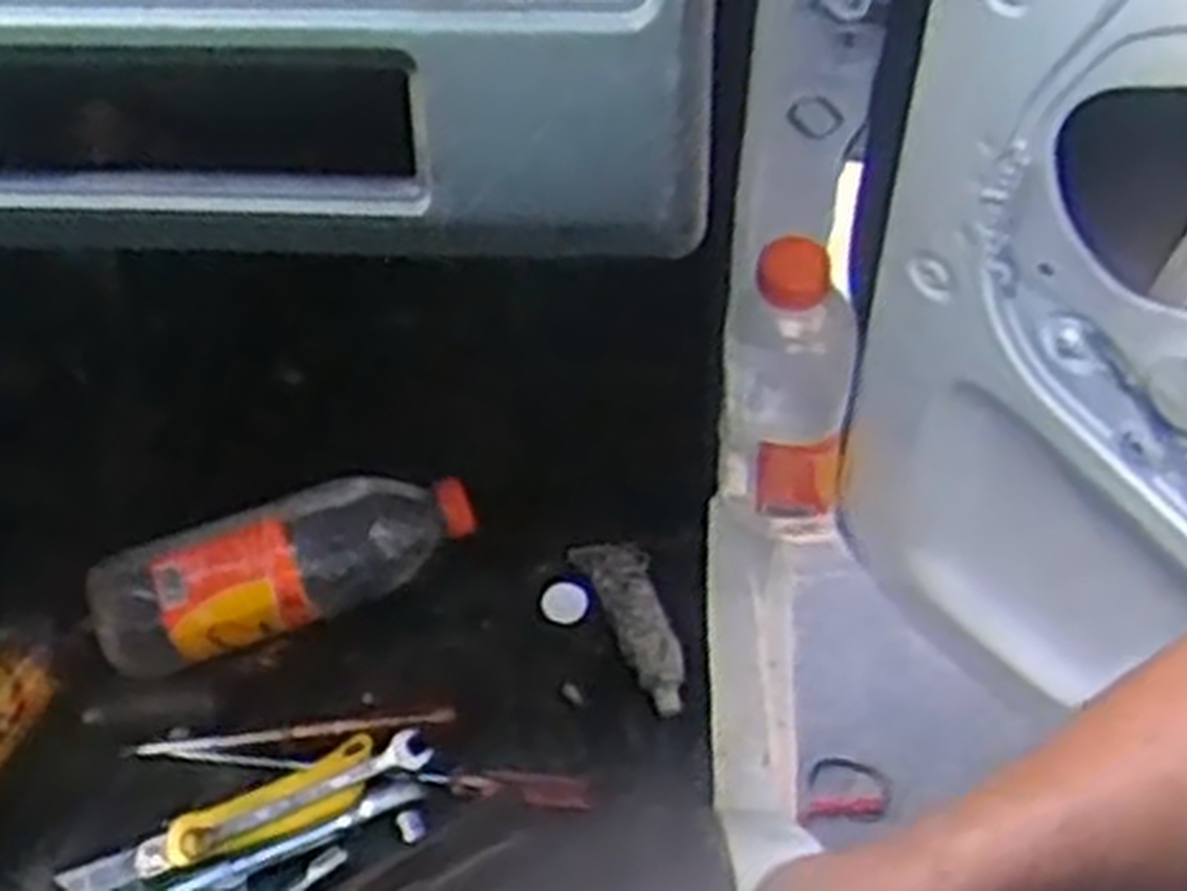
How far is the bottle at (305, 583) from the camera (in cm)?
99.3
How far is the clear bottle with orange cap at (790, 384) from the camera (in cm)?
90.7
